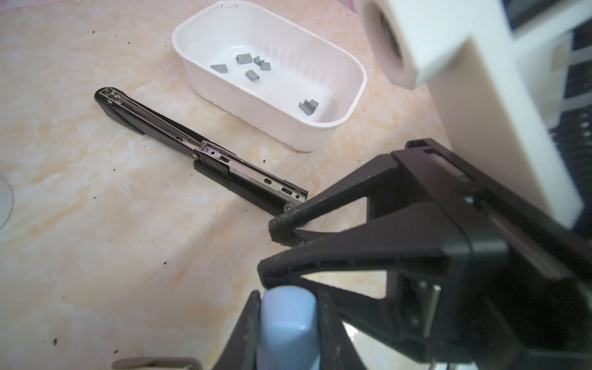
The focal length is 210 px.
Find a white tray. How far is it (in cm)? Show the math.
Position in the image: (315, 71)
Endpoints: (238, 116), (290, 21)
Apparent span = √((290 - 238)² + (116 - 21)²) = 108 px
Real span ≈ 16.5 cm
Distance = focal length × real span / apparent span = 210 × 16.5 / 108 = 32.1 cm
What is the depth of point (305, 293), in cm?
8.5
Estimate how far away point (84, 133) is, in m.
0.249
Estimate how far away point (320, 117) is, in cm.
32.7
